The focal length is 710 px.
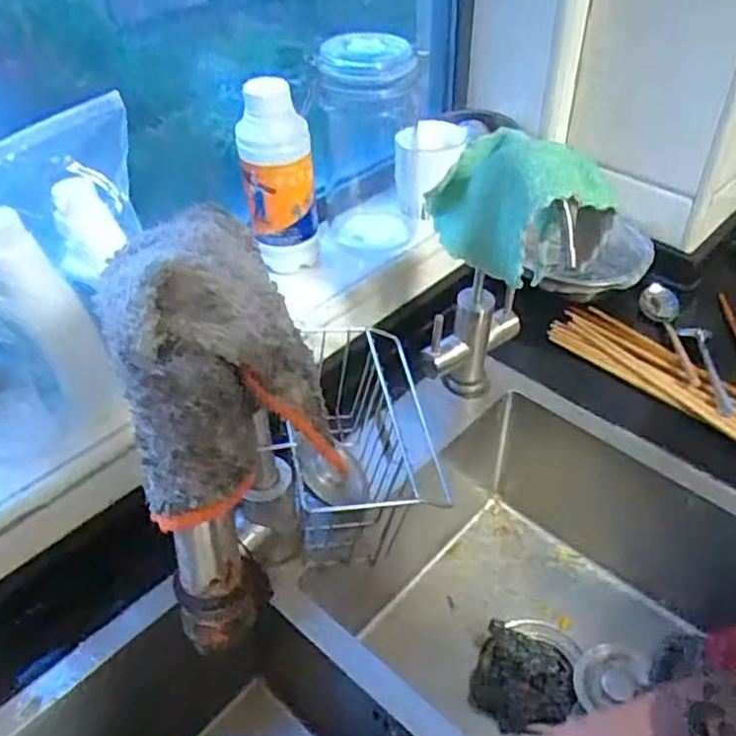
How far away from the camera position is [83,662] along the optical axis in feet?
1.793

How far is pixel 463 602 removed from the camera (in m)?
0.755

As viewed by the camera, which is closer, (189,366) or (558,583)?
(189,366)

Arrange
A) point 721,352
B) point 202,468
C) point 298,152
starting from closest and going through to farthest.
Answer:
point 202,468
point 298,152
point 721,352

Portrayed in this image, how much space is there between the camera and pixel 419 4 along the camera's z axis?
964mm

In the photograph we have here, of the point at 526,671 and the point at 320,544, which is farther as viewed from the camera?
the point at 526,671

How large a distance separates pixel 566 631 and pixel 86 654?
1.501 feet

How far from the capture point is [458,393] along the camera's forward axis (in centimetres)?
72.8

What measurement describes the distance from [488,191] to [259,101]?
252 millimetres

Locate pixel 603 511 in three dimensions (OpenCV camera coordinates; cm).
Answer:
(24.5, 14.9, 72.9)

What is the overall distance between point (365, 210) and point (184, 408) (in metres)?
0.583

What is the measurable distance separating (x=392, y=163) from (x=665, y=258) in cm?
34.8

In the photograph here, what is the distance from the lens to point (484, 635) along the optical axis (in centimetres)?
72.3

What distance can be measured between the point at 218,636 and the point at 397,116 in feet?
1.765

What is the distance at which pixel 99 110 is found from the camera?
0.534 m

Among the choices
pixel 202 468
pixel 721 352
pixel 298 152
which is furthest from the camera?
pixel 721 352

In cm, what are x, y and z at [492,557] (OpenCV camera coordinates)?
(14.1, 21.5, 79.5)

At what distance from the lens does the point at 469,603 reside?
75.6 cm

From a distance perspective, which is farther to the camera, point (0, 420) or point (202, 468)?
point (0, 420)

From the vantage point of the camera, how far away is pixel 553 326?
30.87 inches

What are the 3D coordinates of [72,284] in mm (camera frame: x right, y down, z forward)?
(-222, -63, 542)

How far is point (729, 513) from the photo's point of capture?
614 mm

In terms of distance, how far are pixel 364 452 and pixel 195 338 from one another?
42.7 cm
